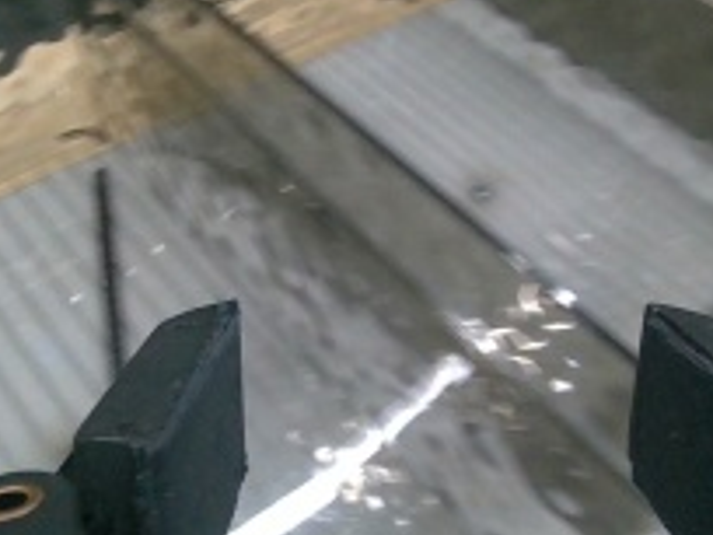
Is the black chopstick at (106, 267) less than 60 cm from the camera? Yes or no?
Yes
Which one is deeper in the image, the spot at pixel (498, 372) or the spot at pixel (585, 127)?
The spot at pixel (585, 127)
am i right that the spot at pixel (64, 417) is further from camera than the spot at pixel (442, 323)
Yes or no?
Yes
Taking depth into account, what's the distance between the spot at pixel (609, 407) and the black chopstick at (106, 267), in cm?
17.4 cm
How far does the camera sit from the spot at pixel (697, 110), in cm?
30.3 cm
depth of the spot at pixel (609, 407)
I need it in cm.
17.9 cm
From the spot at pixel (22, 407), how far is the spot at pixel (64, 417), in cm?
1.4 cm
